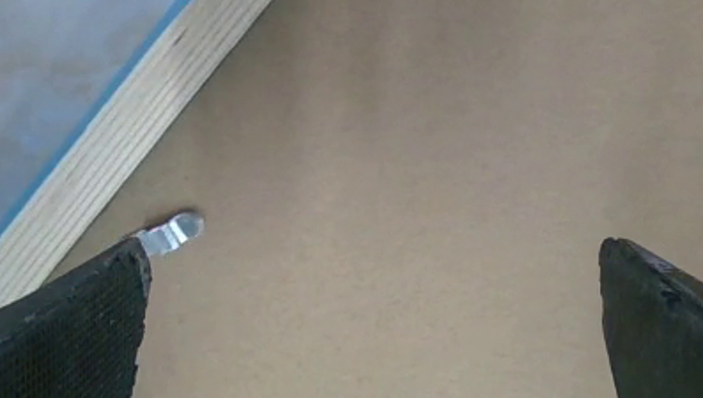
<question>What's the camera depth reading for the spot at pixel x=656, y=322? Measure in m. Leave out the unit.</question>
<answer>0.117</answer>
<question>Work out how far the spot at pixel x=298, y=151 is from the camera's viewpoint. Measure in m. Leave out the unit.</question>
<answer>0.212</answer>
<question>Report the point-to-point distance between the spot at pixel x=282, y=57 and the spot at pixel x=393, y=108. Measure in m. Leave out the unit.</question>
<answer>0.034</answer>
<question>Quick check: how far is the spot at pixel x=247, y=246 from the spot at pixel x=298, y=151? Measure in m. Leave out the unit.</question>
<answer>0.032</answer>
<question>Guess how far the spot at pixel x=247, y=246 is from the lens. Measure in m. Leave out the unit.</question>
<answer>0.221</answer>
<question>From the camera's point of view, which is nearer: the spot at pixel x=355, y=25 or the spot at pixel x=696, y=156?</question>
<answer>spot at pixel x=355, y=25</answer>
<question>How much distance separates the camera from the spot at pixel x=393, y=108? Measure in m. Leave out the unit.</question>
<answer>0.212</answer>
